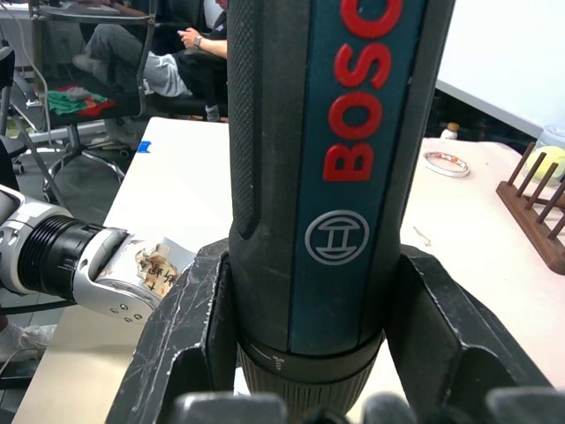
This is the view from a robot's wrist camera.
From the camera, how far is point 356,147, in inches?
2.2 inches
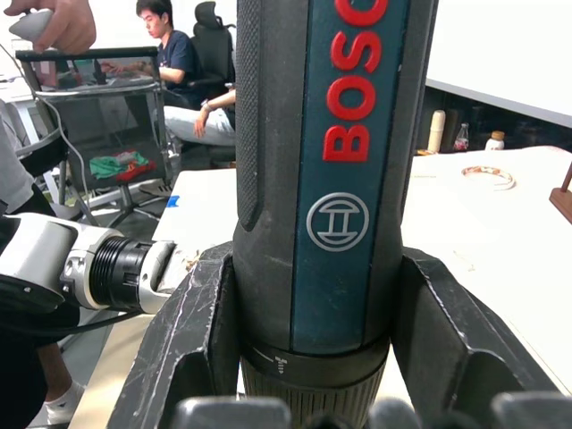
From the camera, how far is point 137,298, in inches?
10.4 inches
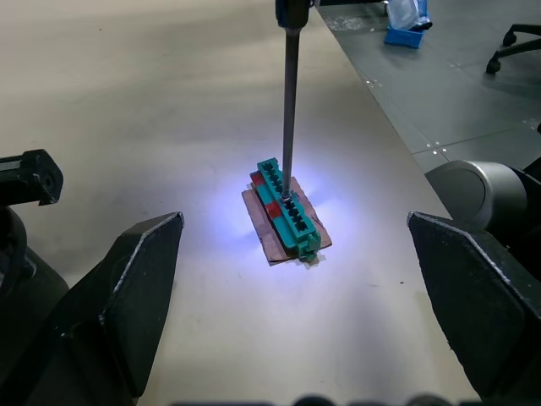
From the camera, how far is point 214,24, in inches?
10.3 inches
